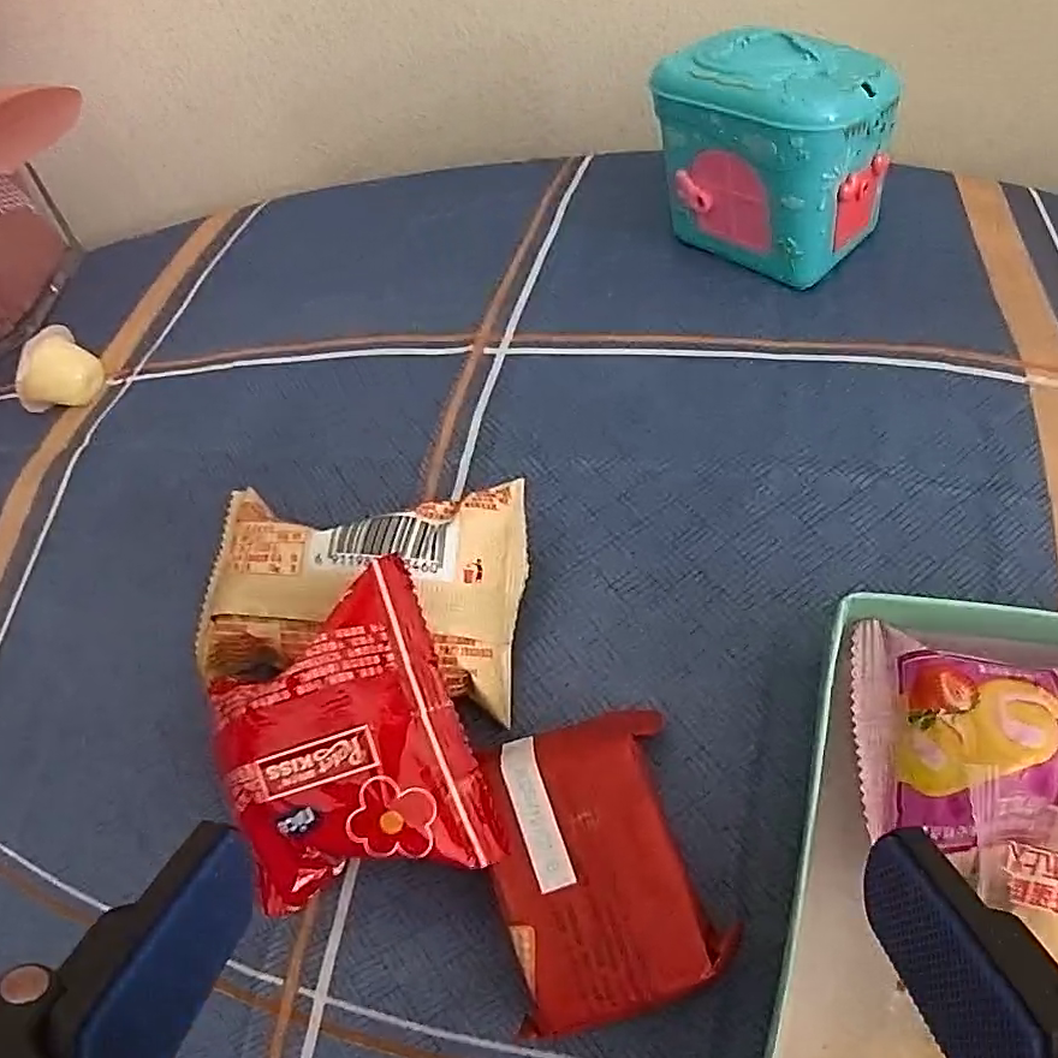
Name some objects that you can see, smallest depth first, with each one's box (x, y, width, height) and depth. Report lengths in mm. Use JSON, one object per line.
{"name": "dark red snack package", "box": [480, 709, 259, 329], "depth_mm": 147}
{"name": "dark red snack package", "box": [208, 557, 298, 358], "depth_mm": 155}
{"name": "beige snack package", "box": [196, 479, 333, 246], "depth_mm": 186}
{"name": "teal toy box", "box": [650, 28, 252, 261], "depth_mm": 203}

